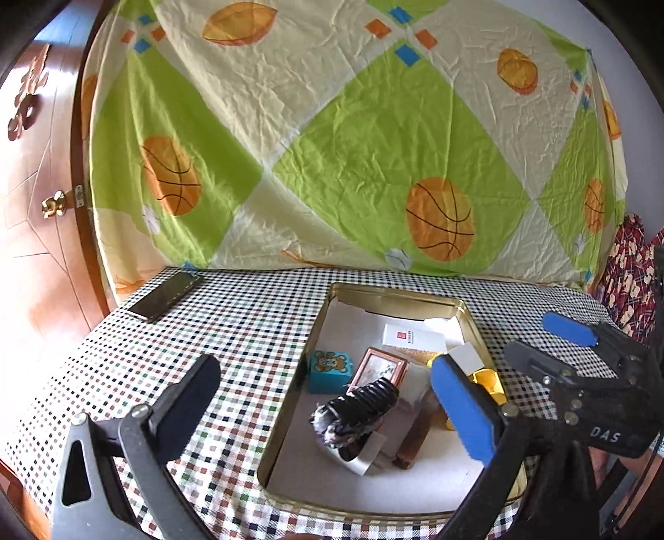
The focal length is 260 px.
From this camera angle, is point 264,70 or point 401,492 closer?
point 401,492

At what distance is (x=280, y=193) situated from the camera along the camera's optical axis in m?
0.427

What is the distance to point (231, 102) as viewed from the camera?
0.328m

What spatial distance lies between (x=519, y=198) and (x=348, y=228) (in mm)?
377

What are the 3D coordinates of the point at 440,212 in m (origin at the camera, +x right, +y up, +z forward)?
(0.211, 0.131, 0.418)

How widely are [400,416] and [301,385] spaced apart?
9.9 centimetres

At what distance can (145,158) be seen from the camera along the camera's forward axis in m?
0.350

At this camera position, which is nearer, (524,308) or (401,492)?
(401,492)

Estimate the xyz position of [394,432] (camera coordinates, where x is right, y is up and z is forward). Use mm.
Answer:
(61, -129, 188)

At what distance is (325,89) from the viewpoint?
32.2 centimetres

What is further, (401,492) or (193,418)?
(401,492)

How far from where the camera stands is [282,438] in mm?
181

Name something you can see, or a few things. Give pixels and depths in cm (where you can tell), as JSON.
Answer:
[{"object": "black ridged toy shoe", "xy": [365, 405], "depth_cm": 15.1}, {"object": "gold metal tin", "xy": [322, 328]}, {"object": "basketball-print sheet", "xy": [353, 146], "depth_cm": 37.0}, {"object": "blue bear block", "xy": [330, 368], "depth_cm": 23.0}, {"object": "white card box", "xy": [411, 339], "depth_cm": 28.1}, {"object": "wooden door", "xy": [29, 208]}]

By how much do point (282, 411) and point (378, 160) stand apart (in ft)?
1.262

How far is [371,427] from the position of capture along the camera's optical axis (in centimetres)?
15.5

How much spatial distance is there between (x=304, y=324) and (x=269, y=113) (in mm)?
342

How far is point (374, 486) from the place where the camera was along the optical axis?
0.487 ft

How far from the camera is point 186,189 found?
1.307 feet
